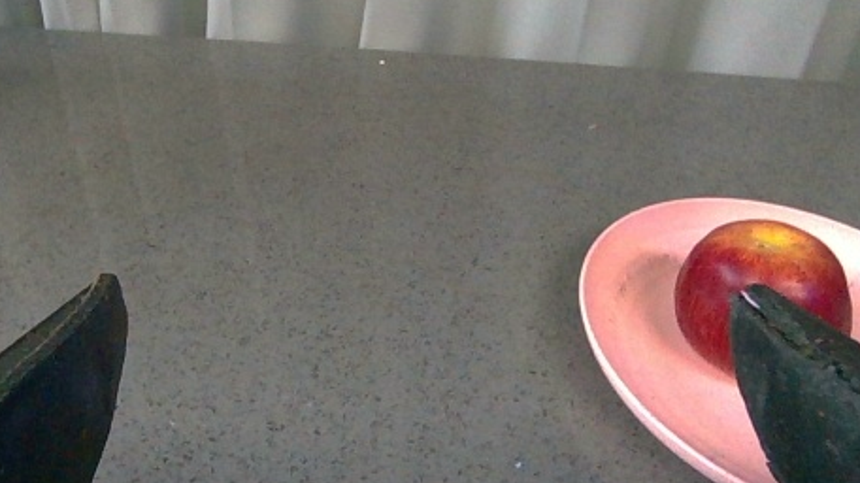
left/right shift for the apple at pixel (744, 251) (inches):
right 7
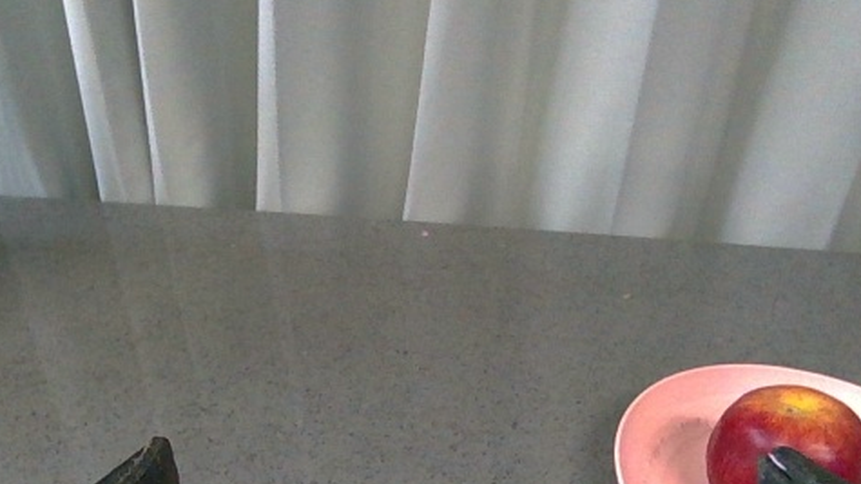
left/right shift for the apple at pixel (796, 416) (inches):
right 8
